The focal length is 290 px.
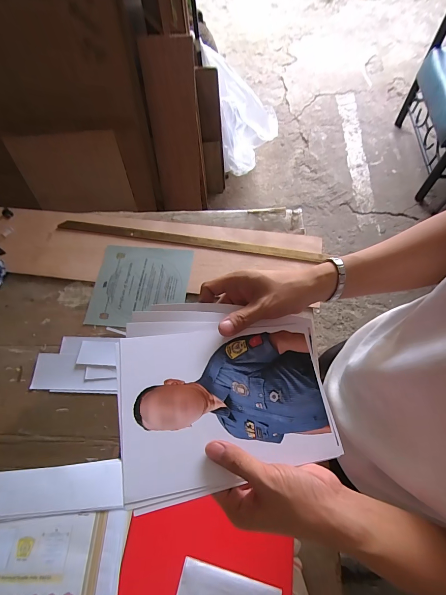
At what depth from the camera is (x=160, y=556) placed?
16.20 inches

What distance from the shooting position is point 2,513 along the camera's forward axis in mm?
467

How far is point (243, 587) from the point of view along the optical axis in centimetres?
38.4

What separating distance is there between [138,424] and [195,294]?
1.453ft

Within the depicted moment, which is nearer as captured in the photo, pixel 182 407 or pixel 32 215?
pixel 182 407

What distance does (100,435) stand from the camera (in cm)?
54.4

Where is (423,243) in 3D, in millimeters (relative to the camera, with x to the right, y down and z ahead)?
(238, -60, 350)

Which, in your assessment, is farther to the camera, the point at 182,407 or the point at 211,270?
the point at 211,270

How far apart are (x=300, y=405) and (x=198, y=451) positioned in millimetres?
118

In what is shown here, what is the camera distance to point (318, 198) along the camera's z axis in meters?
1.82

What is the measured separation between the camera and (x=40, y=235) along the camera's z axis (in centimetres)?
79.5

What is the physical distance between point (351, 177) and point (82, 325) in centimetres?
183.1

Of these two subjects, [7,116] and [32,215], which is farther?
[7,116]

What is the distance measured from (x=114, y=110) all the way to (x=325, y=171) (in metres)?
1.26

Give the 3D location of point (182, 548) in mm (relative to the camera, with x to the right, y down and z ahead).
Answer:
(-64, 396, 418)

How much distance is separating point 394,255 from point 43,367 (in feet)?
2.21

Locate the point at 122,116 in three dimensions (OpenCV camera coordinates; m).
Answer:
(-0.423, -0.746, 1.339)

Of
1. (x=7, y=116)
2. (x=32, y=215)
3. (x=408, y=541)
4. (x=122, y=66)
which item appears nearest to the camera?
(x=408, y=541)

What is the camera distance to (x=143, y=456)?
243 millimetres

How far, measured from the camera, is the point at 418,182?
183.0 cm

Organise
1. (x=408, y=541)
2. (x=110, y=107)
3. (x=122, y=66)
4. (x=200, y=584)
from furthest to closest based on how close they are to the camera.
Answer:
(x=110, y=107) → (x=122, y=66) → (x=200, y=584) → (x=408, y=541)

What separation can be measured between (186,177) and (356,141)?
4.066ft

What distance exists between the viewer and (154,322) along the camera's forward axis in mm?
317
